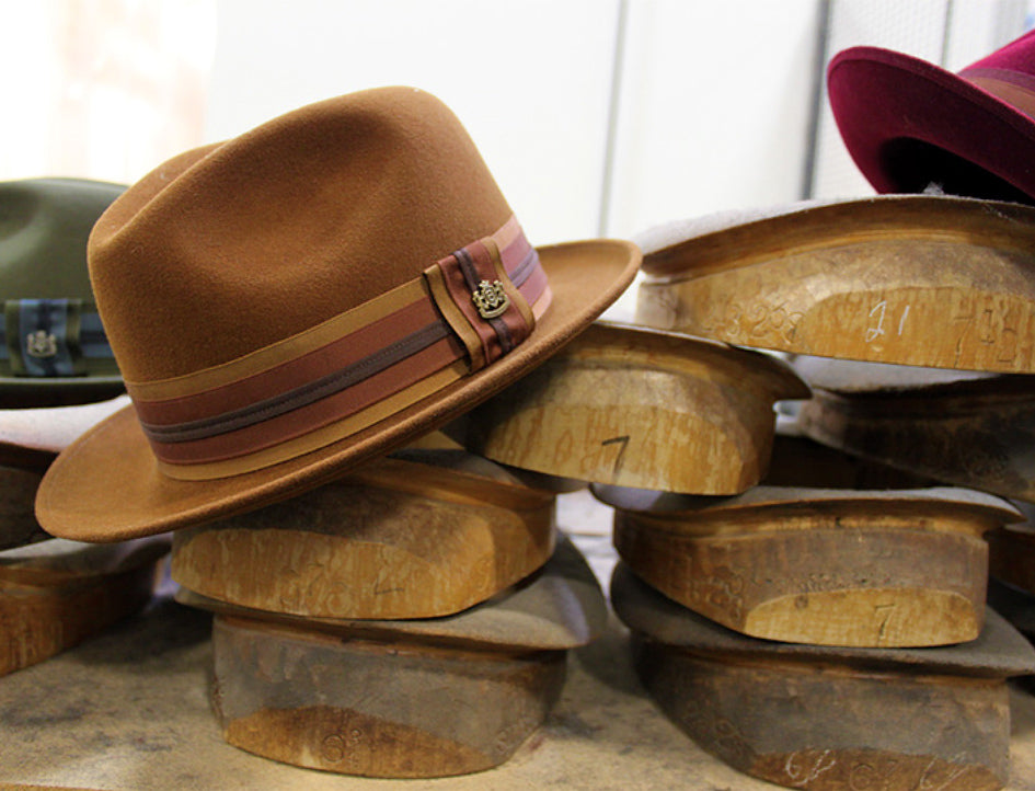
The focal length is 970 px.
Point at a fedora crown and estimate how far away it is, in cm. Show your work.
Location: (309, 278)
Endpoints: (118, 360), (503, 199)
Apparent size = sqrt((503 - 118)^2 + (360 - 199)^2) = 417 px
Real size ≈ 18.0 cm
Depth = focal length * real size / apparent size = 970 * 18.0 / 417 = 41.9 cm
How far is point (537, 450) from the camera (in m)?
0.48
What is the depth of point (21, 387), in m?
0.55
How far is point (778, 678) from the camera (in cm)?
46.2
